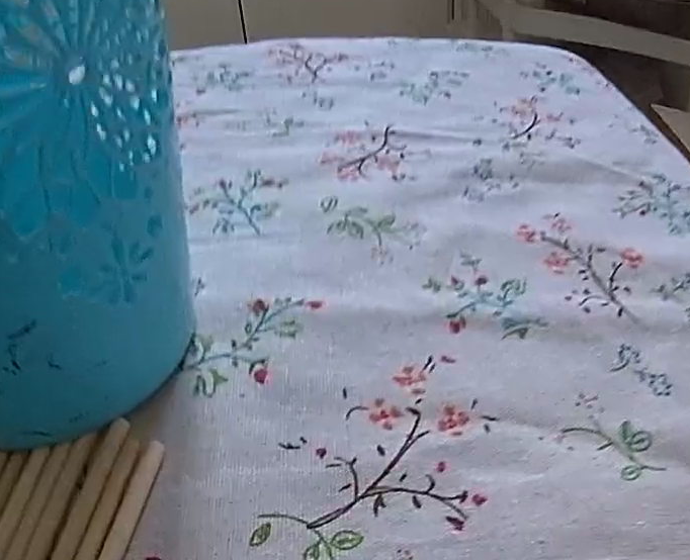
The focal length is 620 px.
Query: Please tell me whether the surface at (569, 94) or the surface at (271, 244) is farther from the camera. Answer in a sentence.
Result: Looking at the surface at (569, 94) and the surface at (271, 244), the one further back is the surface at (569, 94).
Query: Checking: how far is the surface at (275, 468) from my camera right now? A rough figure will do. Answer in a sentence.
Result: In this image, the depth of the surface at (275, 468) is roughly 6in.
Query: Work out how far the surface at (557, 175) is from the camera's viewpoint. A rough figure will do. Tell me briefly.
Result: From the lens, the surface at (557, 175) is about 11in away.
